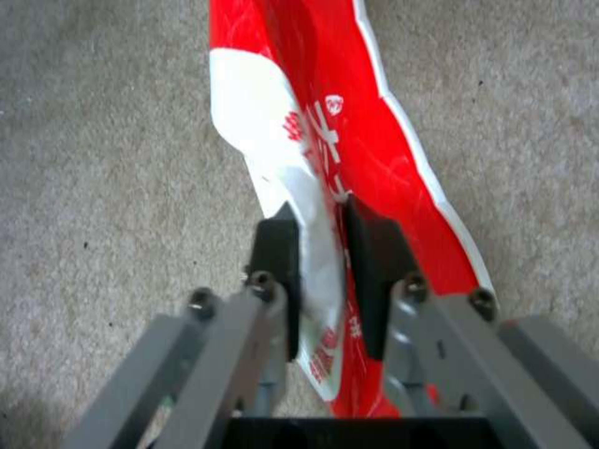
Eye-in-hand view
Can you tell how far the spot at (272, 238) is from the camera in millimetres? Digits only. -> 99
